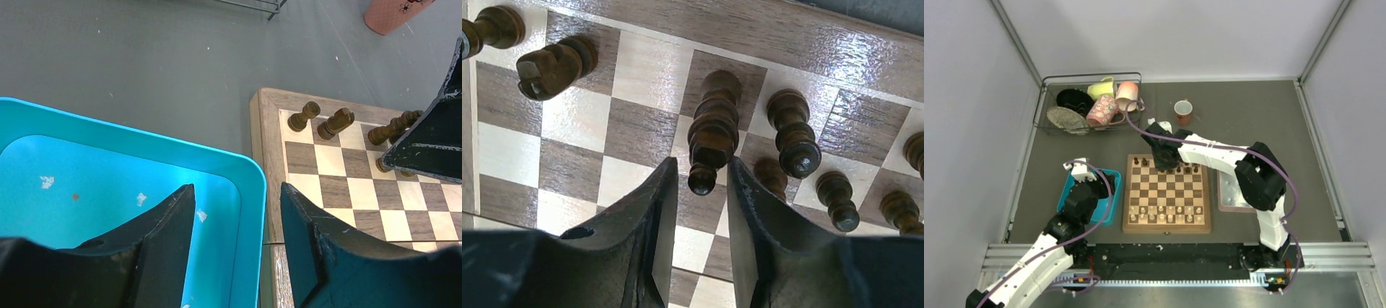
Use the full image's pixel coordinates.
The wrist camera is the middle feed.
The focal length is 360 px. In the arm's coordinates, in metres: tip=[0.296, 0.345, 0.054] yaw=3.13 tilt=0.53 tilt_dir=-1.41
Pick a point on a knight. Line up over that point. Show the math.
Knight: pixel (553, 67)
Spot straight below the gripper: (703, 163)
Error right in the image ~ -0.049 m
Error up in the image ~ 0.043 m
Image right, in the arm's axes = (cos(yaw), sin(yaw)) = (cos(3.13), sin(3.13)) = (-1.000, 0.012)
Image up, in the arm's axes = (-sin(yaw), cos(yaw)) = (-0.012, -1.000)
Move = error right * image right + error up * image up = -0.049 * (-1.000, 0.012) + 0.043 * (-0.012, -1.000) = (0.048, -0.044) m
New position = tip + move = (0.296, 0.345) + (0.048, -0.044) = (0.344, 0.301) m
Distance to move = sqrt(0.048**2 + (-0.044)**2) = 0.065 m
Lined up before the move (within 0.02 m)? 0.065 >= 0.02, so no
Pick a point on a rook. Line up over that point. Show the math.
Rook: pixel (472, 33)
Spot straight below the gripper: (703, 163)
Error right in the image ~ -0.077 m
Error up in the image ~ 0.055 m
Image right, in the arm's axes = (cos(yaw), sin(yaw)) = (cos(3.13), sin(3.13)) = (-1.000, 0.012)
Image up, in the arm's axes = (-sin(yaw), cos(yaw)) = (-0.012, -1.000)
Move = error right * image right + error up * image up = -0.077 * (-1.000, 0.012) + 0.055 * (-0.012, -1.000) = (0.076, -0.056) m
New position = tip + move = (0.296, 0.345) + (0.076, -0.056) = (0.372, 0.289) m
Distance to move = sqrt(0.076**2 + (-0.056)**2) = 0.094 m
Lined up before the move (within 0.02 m)? 0.094 >= 0.02, so no
